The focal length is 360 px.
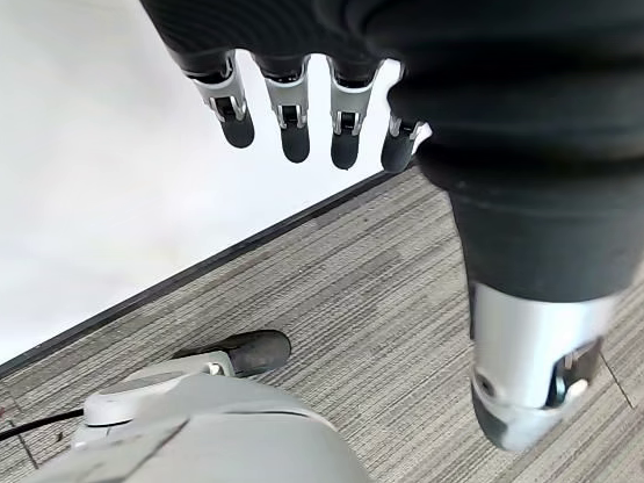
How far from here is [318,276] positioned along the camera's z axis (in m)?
0.62

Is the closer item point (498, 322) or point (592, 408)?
point (498, 322)

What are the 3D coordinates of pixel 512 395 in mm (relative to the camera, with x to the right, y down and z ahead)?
(39, 31, 74)

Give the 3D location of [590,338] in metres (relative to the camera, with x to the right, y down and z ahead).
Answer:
(0.045, 0.016, 0.062)

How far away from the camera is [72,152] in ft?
0.92

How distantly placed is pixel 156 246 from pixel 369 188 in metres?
0.39

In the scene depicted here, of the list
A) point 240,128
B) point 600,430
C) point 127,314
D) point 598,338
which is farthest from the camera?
point 600,430

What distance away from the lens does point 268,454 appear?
0.14m

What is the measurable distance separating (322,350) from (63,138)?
18.17 inches

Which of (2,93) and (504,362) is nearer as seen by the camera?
(504,362)

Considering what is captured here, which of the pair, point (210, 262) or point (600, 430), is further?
point (600, 430)

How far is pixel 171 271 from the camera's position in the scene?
0.53 meters

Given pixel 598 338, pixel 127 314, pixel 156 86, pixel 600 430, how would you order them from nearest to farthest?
pixel 598 338 → pixel 156 86 → pixel 127 314 → pixel 600 430

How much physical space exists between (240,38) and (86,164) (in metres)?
0.28

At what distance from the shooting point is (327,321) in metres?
0.61

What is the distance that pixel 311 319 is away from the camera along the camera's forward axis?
605 mm

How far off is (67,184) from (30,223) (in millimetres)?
55

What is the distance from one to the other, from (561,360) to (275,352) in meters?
0.54

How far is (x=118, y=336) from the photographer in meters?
0.53

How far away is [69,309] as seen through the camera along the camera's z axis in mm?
477

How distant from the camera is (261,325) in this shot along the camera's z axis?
1.914ft

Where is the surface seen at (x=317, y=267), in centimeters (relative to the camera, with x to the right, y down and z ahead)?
(-0.9, 4.5, 62.5)

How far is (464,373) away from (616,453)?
14.39 inches
